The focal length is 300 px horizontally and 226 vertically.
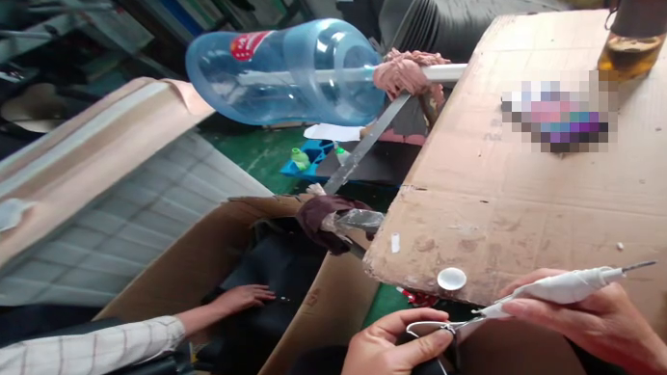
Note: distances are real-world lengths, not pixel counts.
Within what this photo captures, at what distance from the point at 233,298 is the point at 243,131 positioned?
169.5 centimetres

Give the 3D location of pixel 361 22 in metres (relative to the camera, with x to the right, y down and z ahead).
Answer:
(0.156, -0.992, 1.609)

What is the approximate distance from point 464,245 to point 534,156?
0.184 m

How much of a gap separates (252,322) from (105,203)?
0.571 m

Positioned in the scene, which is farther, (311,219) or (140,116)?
(140,116)

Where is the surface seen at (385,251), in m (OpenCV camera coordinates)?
(0.058, 0.101, 0.359)

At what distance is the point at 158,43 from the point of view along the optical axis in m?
2.534

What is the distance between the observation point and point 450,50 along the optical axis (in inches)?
32.93

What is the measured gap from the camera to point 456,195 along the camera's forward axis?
36.3cm

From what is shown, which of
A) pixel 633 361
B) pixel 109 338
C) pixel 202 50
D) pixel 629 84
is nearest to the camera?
pixel 633 361

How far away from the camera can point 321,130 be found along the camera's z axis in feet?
5.585

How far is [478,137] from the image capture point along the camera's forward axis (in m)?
0.414

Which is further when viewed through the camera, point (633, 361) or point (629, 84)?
point (629, 84)

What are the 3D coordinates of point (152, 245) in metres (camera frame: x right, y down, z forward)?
(-0.533, 0.254, 1.160)

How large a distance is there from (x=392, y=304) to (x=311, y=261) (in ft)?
1.134

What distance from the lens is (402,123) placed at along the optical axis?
3.661 ft

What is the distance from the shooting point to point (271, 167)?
1851 millimetres

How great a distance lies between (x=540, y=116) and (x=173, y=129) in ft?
3.356

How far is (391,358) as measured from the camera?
0.220 metres

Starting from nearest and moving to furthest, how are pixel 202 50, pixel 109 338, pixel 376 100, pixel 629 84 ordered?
pixel 629 84
pixel 109 338
pixel 376 100
pixel 202 50

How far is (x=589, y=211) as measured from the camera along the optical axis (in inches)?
10.38

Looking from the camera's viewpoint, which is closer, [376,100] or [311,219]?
[311,219]

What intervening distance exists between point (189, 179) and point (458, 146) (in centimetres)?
99.0
